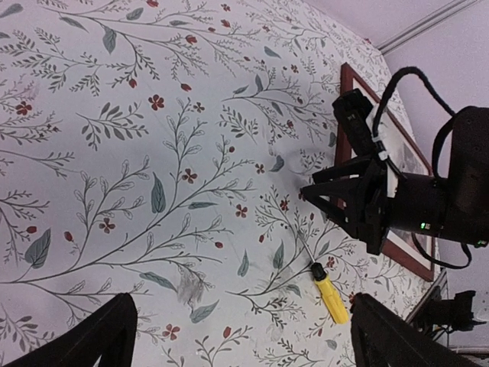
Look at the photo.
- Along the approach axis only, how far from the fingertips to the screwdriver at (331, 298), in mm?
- The screwdriver at (331, 298): 128 millimetres.
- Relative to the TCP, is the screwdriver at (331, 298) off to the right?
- yes
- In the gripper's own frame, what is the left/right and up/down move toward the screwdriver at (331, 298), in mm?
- It's 106 millimetres right and 160 millimetres down in the gripper's frame.
